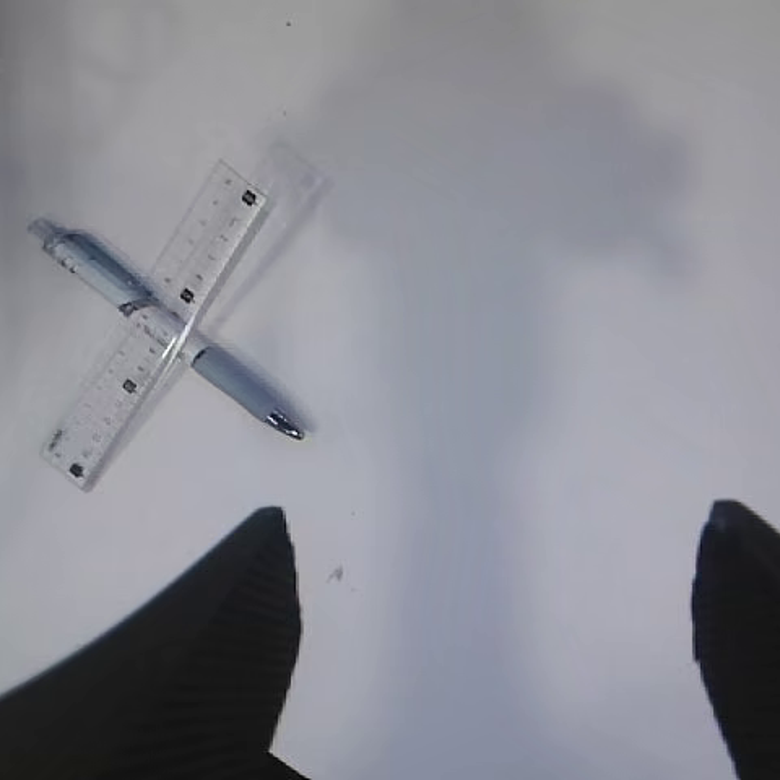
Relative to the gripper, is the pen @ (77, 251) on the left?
yes
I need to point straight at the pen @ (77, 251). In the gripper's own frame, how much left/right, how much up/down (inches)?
It's 6.7 in left and 1.0 in down.
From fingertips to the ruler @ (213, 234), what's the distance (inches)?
Estimated at 9.6 in.
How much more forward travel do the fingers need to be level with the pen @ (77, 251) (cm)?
Looks like 23.6 cm.
